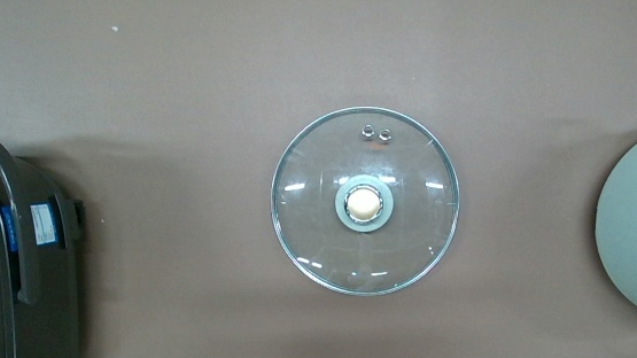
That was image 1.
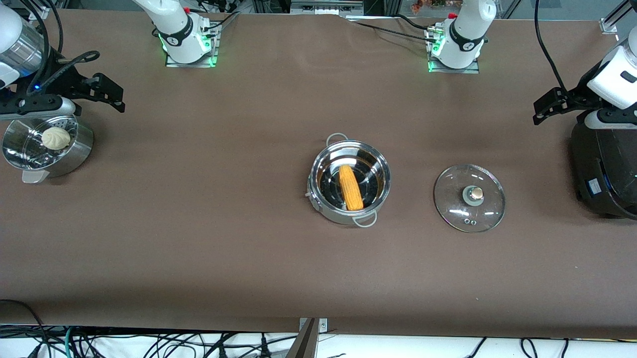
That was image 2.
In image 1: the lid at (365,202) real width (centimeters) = 23.8
